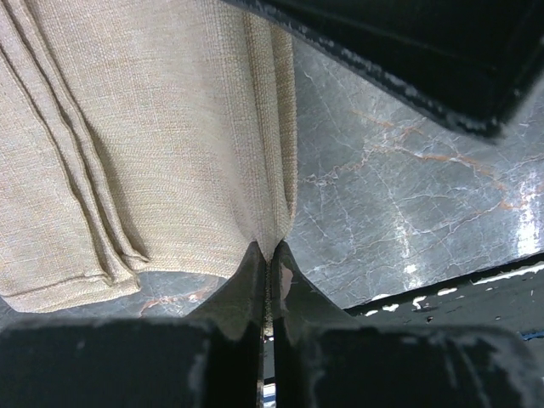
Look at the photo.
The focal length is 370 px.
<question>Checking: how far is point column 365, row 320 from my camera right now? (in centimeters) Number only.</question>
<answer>22.5</answer>
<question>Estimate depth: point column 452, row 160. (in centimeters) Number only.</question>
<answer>17.0</answer>
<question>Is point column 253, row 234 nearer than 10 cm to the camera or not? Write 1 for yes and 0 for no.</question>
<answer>0</answer>
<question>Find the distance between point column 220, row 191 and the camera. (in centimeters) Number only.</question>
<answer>16.8</answer>
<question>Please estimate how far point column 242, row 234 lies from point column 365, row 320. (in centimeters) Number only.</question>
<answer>10.5</answer>
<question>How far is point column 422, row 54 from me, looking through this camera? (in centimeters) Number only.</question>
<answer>6.3</answer>
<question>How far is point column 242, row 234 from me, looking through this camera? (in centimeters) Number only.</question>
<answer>17.3</answer>
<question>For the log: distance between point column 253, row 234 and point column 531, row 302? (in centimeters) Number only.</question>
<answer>18.8</answer>
